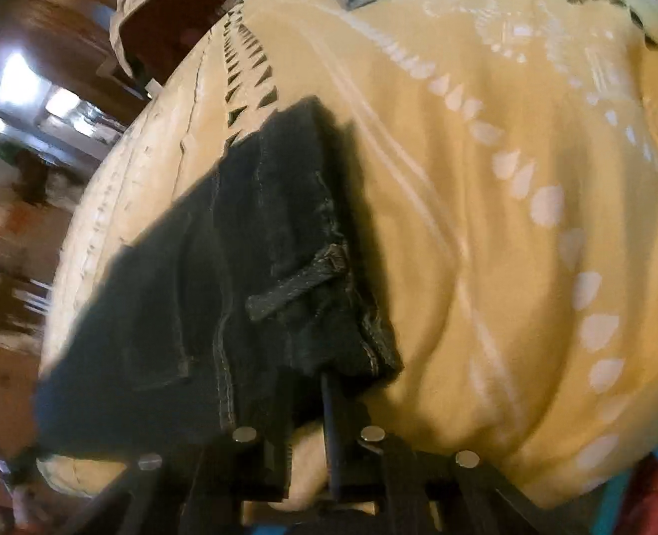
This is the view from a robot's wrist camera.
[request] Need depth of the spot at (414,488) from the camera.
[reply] approx. 2.2 inches
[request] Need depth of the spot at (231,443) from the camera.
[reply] approx. 2.9 inches
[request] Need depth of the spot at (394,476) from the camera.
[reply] approx. 2.4 inches
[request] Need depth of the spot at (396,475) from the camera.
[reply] approx. 2.4 inches
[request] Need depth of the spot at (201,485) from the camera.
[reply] approx. 2.1 inches
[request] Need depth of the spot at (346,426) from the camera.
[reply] approx. 3.3 inches
